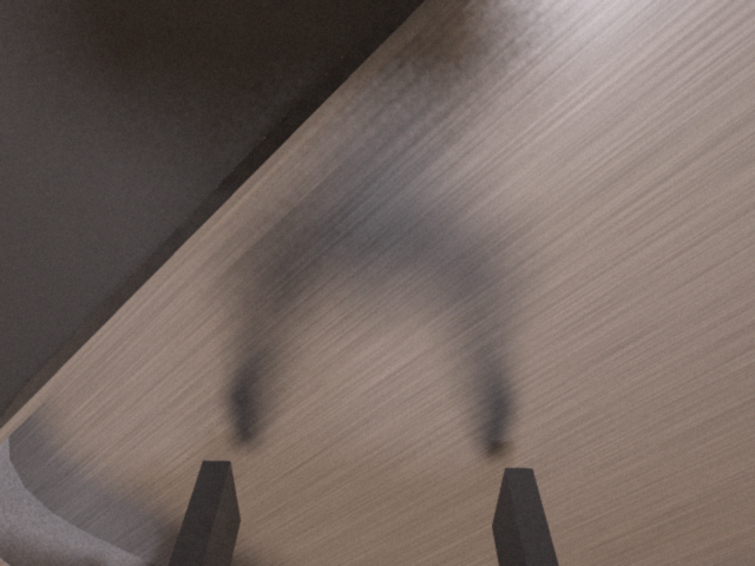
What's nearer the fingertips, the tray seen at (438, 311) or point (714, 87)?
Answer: The tray seen at (438, 311)
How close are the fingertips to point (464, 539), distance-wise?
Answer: 4.5 centimetres
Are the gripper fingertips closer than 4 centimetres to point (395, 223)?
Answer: Nope
